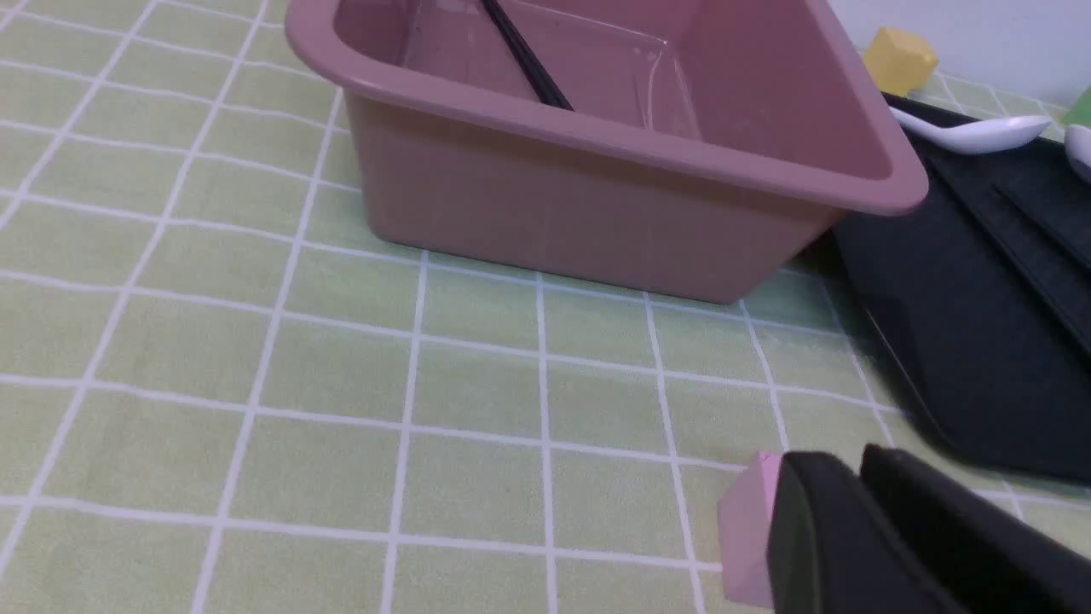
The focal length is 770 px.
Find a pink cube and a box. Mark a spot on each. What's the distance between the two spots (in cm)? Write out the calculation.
Pink cube: at (746, 529), depth ≈ 24.7 cm
Box: at (579, 188), depth ≈ 27.5 cm
Difference across the image ≈ 12.5 cm
Depth difference = 27.5 − 24.7 = 2.8 cm
Straight-line distance = √(difference across the image² + depth difference²) = √(12.5² + 2.8²) = 12.8 cm
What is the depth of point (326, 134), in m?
0.35
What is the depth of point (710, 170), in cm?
25.2
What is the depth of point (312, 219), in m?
0.31
